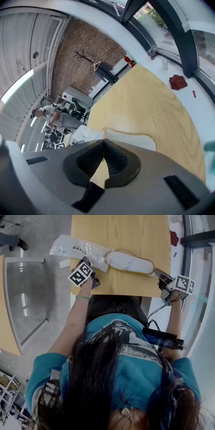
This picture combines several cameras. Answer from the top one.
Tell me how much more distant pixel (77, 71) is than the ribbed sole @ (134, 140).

2.16 m.

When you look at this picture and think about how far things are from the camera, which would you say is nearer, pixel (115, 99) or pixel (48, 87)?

Pixel (115, 99).

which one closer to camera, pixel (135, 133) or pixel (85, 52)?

Pixel (135, 133).

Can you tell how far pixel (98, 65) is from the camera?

1.86 m.

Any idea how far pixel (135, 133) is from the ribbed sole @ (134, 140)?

0.02 m.

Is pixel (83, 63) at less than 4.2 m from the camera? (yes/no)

Yes.

